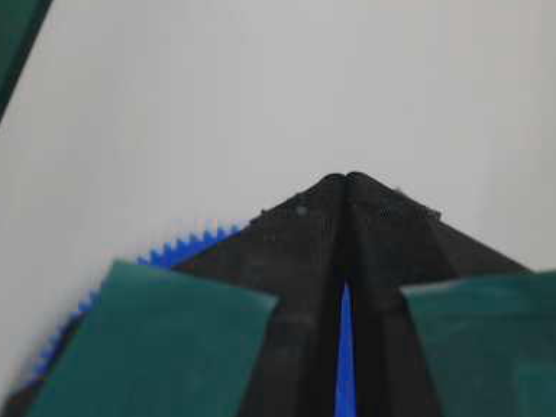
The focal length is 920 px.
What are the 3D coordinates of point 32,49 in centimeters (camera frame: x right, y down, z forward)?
(-10.4, -6.8, 39.4)

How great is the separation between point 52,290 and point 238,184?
0.264 feet

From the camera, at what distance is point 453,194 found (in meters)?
0.36

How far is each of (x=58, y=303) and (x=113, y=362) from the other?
275mm

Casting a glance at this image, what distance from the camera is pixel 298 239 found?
0.368 ft

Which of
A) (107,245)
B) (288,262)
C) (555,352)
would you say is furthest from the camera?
(107,245)

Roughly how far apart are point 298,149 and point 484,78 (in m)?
0.09

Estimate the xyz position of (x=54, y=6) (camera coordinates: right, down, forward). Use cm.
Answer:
(-9.8, -8.8, 40.3)

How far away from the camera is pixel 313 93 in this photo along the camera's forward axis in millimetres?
383

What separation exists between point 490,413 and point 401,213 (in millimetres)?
52

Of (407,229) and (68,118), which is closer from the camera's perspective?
(407,229)

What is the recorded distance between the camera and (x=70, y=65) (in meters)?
0.39

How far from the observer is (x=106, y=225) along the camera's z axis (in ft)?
1.17

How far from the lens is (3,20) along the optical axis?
0.40 metres

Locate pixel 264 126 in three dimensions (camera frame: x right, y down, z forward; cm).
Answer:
(-0.6, -3.3, 37.6)

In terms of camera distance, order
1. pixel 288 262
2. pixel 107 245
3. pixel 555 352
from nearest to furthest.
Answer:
pixel 555 352 → pixel 288 262 → pixel 107 245

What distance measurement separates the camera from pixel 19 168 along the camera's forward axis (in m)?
0.37

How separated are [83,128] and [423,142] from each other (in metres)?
0.14

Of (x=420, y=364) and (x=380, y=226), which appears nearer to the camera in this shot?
(x=420, y=364)

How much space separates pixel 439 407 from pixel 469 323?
0.01m

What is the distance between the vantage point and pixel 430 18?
400 mm

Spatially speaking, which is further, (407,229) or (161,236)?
(161,236)

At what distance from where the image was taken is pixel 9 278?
34.8cm
